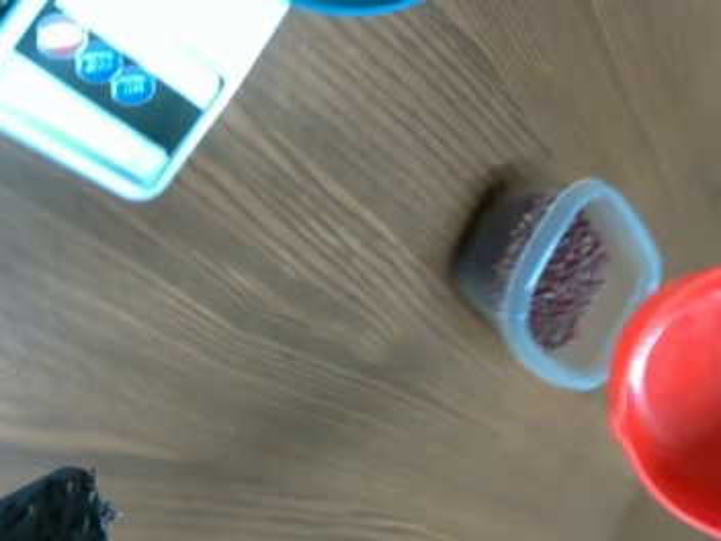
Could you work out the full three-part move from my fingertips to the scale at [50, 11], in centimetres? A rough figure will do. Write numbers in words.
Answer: Left thirteen centimetres, up five centimetres, forward seventeen centimetres.
